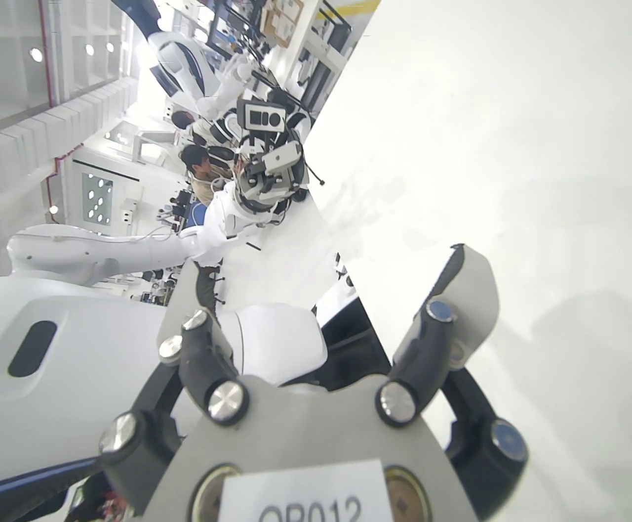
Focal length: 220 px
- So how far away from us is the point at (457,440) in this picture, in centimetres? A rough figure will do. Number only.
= 7
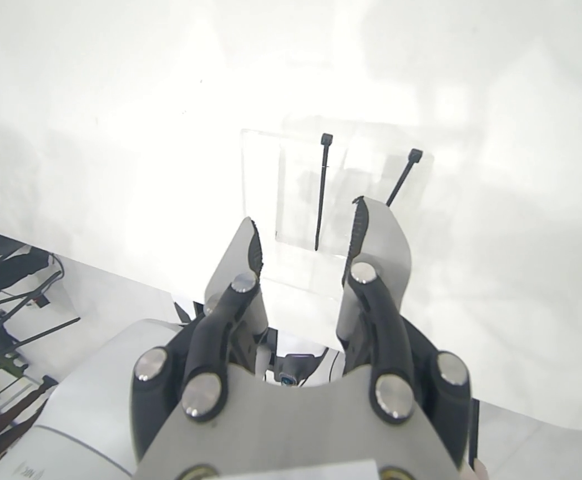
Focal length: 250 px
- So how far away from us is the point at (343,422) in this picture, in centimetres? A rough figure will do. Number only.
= 6
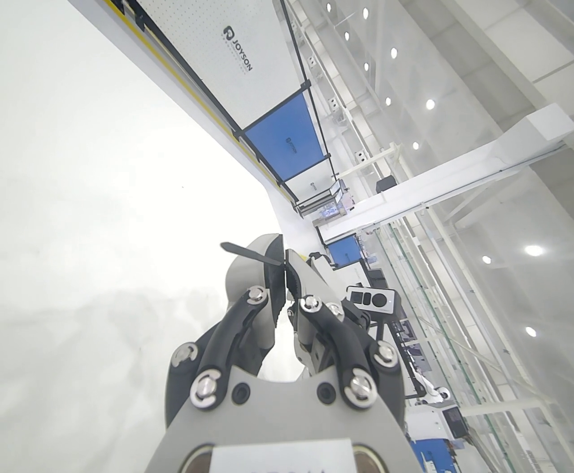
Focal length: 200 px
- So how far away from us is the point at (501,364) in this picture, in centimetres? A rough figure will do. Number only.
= 363
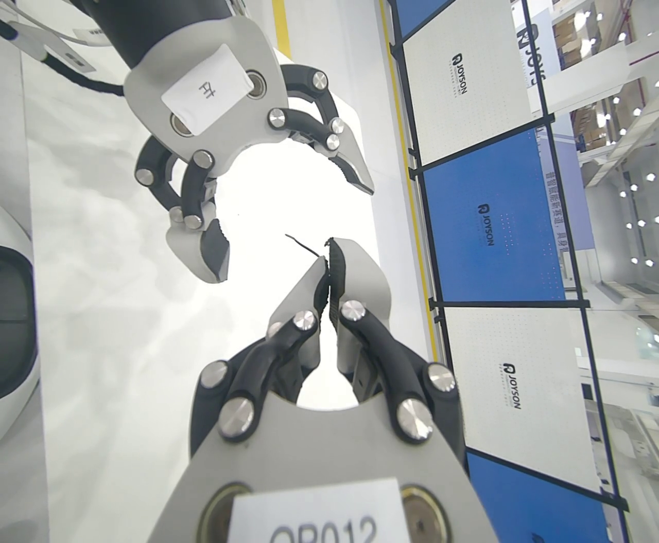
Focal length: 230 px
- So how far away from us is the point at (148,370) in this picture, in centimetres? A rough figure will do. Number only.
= 25
